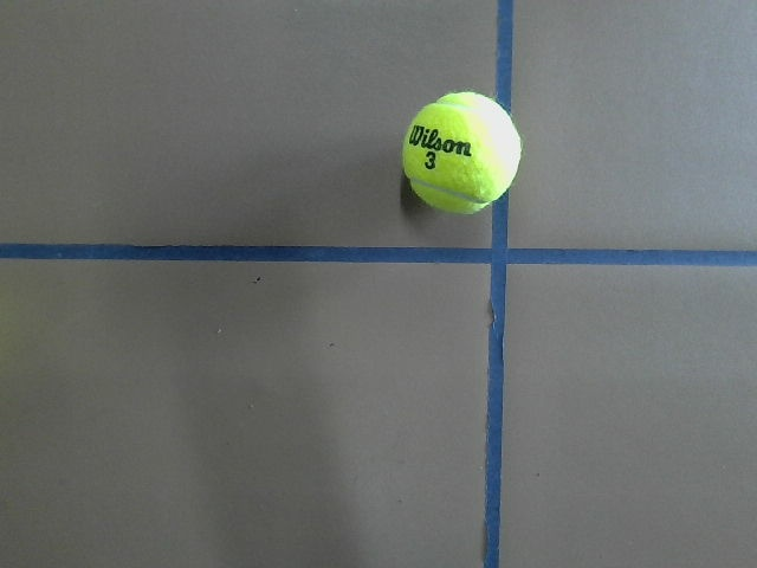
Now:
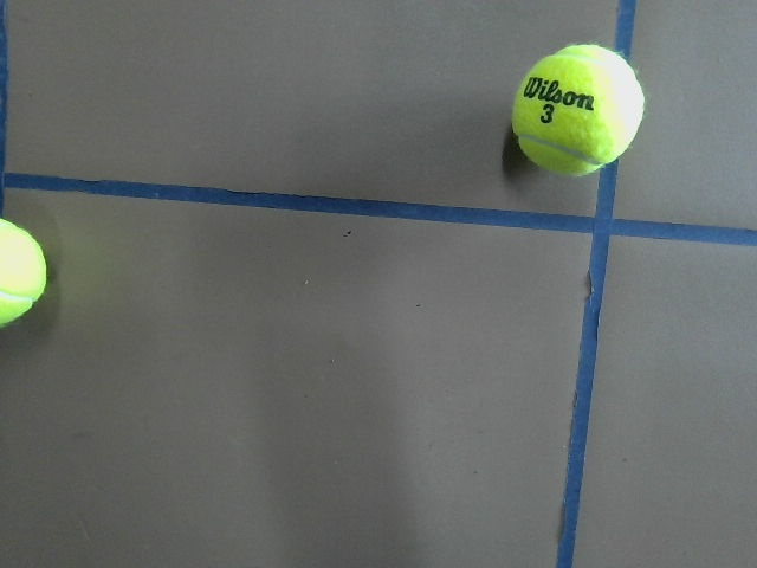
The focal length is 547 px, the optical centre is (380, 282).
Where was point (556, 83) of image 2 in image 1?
[436, 131]
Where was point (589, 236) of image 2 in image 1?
[487, 266]
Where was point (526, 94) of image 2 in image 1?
[411, 141]
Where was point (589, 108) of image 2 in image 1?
[467, 154]
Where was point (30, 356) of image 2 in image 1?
out of view
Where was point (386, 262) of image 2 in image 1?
[297, 305]
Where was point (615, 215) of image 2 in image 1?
[510, 245]
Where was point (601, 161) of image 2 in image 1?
[486, 200]
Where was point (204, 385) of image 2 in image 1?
[122, 442]
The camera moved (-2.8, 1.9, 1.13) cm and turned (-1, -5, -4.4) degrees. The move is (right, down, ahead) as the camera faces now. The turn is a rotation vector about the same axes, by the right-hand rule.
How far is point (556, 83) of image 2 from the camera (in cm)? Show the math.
Same point in image 1: (436, 131)
Lens distortion: small
Without the rotation = (436, 131) rotated by (1, 5, 4.4) degrees = (497, 125)
Shift in x = 497 - 556 = -59 px
Pixels from centre = 497 - 380 = 117 px
Depth = (focal length · move right - pixels from centre · move ahead) / shift = (547 · (-2.8) - 117 · 1.13) / (-59) = (-1531.6 - 132.21) / (-59) = -1663.81 / (-59) = 28.2 cm
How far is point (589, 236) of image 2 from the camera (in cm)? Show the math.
Same point in image 1: (487, 266)
Lens distortion: small
Without the rotation = (487, 266) rotated by (1, 5, 4.4) degrees = (539, 266)
Shift in x = 539 - 589 = -50 px
Pixels from centre = 539 - 380 = 159 px
Depth = (focal length · move right - pixels from centre · move ahead) / shift = (547 · (-2.8) - 159 · 1.13) / (-50) = (-1531.6 - 179.67) / (-50) = -1711.27 / (-50) = 34.2 cm
